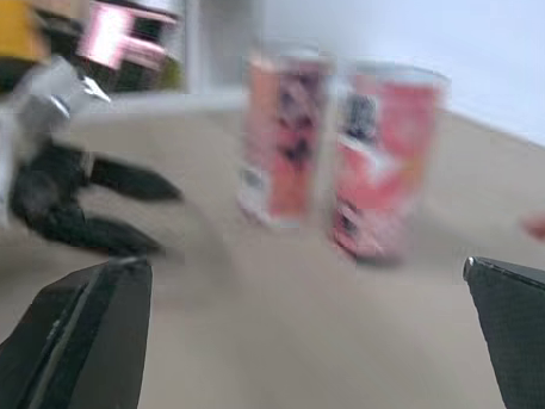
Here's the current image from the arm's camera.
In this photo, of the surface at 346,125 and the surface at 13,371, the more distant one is the surface at 346,125.
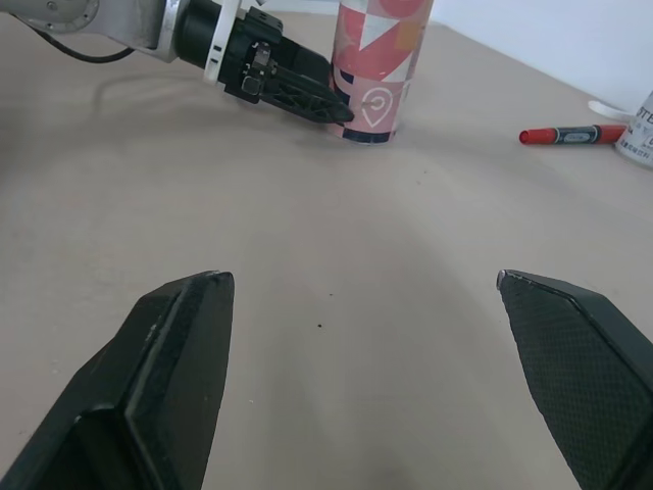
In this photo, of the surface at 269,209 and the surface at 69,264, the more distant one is the surface at 269,209.
